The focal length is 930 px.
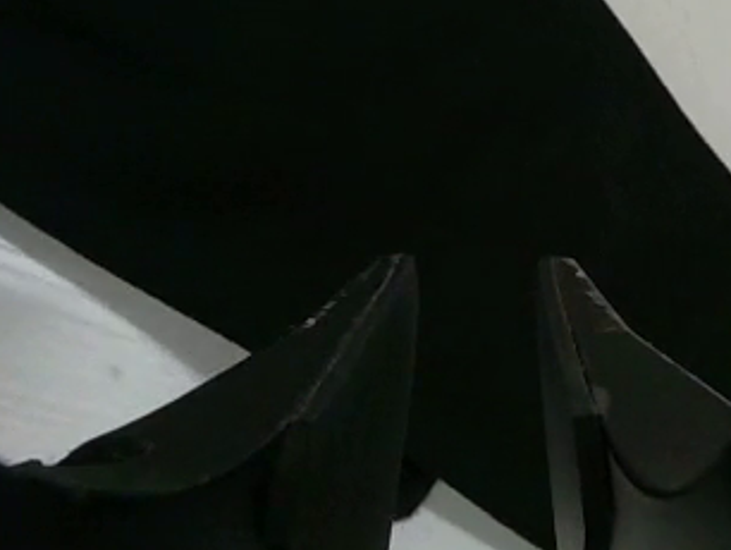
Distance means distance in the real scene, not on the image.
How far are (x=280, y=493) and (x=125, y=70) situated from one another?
0.159 meters

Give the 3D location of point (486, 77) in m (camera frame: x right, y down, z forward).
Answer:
(0.037, -0.060, 0.279)

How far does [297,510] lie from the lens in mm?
77

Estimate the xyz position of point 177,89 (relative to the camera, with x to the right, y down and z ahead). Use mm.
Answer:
(-43, -43, 219)

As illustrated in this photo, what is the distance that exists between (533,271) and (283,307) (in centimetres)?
9.3

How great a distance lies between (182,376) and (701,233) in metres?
0.222

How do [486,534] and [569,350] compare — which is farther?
[486,534]

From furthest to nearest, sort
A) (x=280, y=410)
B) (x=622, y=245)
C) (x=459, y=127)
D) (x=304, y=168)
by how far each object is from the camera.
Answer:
1. (x=622, y=245)
2. (x=459, y=127)
3. (x=304, y=168)
4. (x=280, y=410)

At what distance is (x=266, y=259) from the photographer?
23.4cm

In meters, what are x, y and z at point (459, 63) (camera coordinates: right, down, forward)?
(0.028, -0.063, 0.272)

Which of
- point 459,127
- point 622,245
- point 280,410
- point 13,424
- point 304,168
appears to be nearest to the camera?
point 280,410

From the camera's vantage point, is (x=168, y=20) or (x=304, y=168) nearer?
(x=168, y=20)

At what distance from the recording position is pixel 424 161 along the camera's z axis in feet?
0.868

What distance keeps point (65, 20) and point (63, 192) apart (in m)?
0.036

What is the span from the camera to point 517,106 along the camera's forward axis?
28.8cm

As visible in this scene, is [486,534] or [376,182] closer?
[376,182]

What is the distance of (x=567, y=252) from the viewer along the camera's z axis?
305mm

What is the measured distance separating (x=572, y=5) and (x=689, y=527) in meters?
0.285

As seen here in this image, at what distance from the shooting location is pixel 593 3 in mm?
311

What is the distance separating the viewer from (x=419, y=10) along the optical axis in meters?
0.263

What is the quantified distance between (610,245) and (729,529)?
0.954 ft

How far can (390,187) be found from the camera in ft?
0.847

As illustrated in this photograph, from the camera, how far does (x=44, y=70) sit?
201 millimetres
